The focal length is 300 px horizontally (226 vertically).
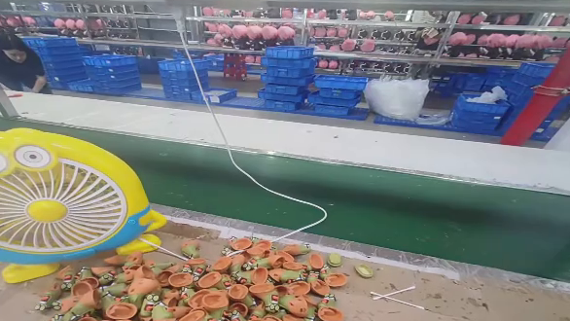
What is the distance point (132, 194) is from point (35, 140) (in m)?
0.14

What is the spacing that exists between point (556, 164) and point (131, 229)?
126.4 cm

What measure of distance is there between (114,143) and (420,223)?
935 millimetres

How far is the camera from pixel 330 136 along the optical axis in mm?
1162

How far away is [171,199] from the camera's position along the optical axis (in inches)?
25.97

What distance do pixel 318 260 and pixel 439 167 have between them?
625mm

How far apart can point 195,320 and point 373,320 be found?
243 mm

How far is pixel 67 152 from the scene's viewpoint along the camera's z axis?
1.211ft

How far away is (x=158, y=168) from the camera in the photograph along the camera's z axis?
2.688ft

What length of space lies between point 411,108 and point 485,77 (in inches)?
112.01

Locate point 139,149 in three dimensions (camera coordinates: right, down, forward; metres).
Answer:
(-0.451, -0.041, 0.951)

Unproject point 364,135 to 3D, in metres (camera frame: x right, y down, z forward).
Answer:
(0.286, -0.108, 1.193)

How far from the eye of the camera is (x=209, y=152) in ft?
3.08

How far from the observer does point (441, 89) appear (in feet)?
17.21

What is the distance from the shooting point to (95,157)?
0.39 meters

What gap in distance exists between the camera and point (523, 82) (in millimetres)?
3744

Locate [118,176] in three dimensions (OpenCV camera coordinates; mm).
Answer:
(-232, 30, 414)

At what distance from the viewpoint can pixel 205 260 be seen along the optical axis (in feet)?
1.50
